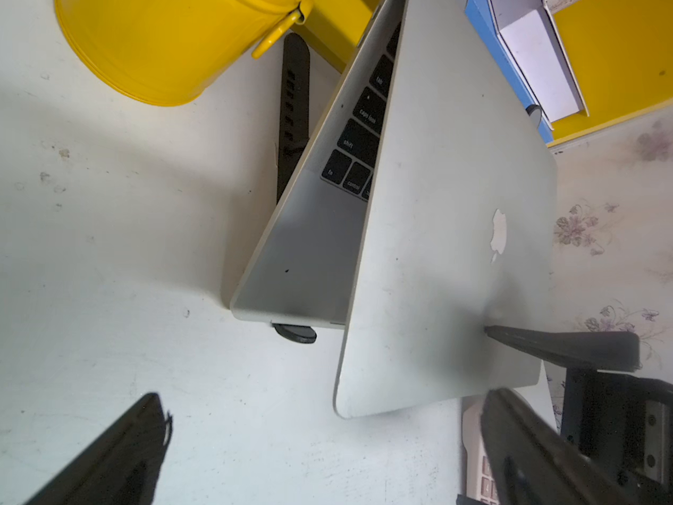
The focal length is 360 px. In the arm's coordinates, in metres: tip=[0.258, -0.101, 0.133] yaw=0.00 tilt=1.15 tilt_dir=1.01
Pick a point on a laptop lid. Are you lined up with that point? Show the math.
Laptop lid: at (454, 260)
Spot straight below the gripper: (131, 392)
Error right in the image ≈ 0.121 m
Error up in the image ≈ 0.064 m
Image right, in the arm's axes = (cos(yaw), sin(yaw)) = (cos(0.00), sin(0.00)) = (1.000, 0.000)
Image up, in the arm's axes = (-sin(yaw), cos(yaw)) = (0.000, 1.000)
Move = error right × image right + error up × image up = 0.121 × (1.000, 0.000) + 0.064 × (0.000, 1.000) = (0.121, 0.064) m
Target = tip + move = (0.258, -0.101) + (0.121, 0.064) = (0.379, -0.037) m
Distance to move = √(0.121² + 0.064²) = 0.137 m
Lined up (within 0.02 m)? 0.137 ≥ 0.02, so no
